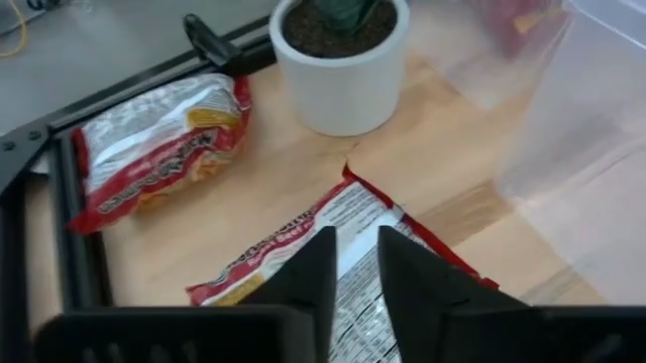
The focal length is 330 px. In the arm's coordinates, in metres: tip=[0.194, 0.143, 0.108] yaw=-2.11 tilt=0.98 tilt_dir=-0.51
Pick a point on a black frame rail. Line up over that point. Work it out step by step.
Black frame rail: pixel (36, 140)
Where the gripper would land: (351, 328)
Offset right in the image ≈ -0.271 m
Offset up in the image ≈ 0.151 m
Image right, in the arm's axes = (cos(yaw), sin(yaw)) = (cos(-2.11), sin(-2.11)) = (-0.513, -0.858)
Image up, in the arm's axes = (-sin(yaw), cos(yaw)) = (0.858, -0.513)
Move = offset right × image right + offset up × image up = -0.271 × (-0.513, -0.858) + 0.151 × (0.858, -0.513) = (0.269, 0.155) m
Target = tip + move = (0.194, 0.143) + (0.269, 0.155) = (0.463, 0.298) m
Distance to move = √(0.269² + 0.155²) = 0.310 m
Lined up to begin with (within 0.02 m)? 0.310 ≥ 0.02, so no
